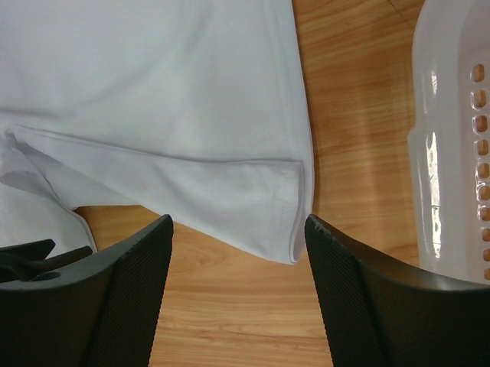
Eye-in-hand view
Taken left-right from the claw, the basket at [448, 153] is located 14cm right.
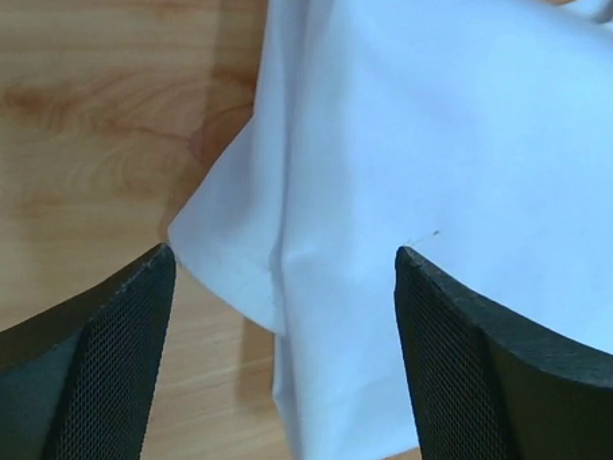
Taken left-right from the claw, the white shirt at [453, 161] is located 7cm right.
